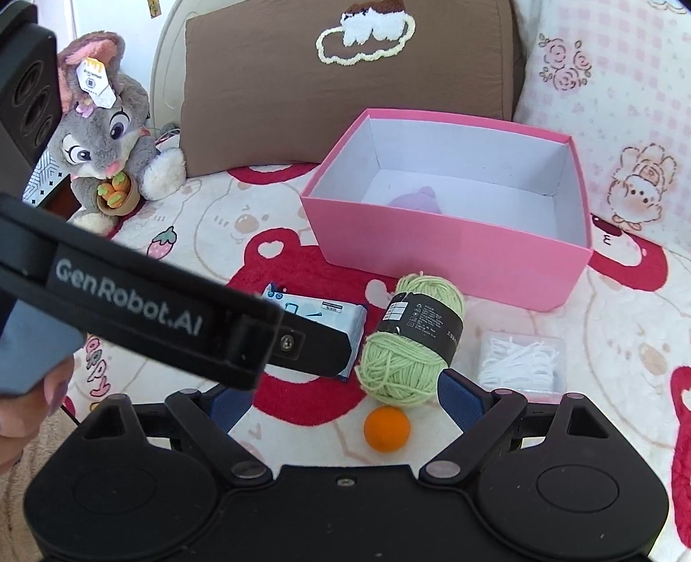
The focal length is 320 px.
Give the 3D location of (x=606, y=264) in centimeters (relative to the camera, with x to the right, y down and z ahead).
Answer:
(32.4, -2.7, 31.5)

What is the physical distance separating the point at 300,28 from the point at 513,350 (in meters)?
0.516

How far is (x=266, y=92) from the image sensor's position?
457mm

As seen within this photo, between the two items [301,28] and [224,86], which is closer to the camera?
[301,28]

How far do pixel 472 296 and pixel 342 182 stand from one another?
202 millimetres

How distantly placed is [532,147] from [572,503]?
16.59 inches

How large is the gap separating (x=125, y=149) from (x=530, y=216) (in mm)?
691

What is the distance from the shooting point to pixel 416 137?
418 mm

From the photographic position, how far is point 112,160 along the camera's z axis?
18.37 inches

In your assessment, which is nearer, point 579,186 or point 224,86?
point 579,186

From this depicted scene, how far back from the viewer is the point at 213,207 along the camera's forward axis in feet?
1.728

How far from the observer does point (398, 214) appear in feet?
0.922

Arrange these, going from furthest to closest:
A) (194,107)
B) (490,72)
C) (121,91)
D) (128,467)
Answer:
(194,107)
(121,91)
(490,72)
(128,467)

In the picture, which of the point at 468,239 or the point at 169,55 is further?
the point at 169,55

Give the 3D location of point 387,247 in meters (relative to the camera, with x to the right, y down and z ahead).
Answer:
(0.042, -0.034, 0.327)

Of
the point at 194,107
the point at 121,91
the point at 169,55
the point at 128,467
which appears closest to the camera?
the point at 128,467

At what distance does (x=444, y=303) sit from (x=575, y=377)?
15.7cm

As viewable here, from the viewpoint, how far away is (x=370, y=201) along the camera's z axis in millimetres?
447

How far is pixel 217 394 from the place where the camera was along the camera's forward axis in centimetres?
9.4

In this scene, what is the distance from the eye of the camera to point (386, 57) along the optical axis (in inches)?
14.03

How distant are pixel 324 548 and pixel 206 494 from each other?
2.4cm

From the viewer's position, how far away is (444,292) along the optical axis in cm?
27.6

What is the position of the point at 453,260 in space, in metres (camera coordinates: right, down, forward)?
(0.103, -0.020, 0.301)
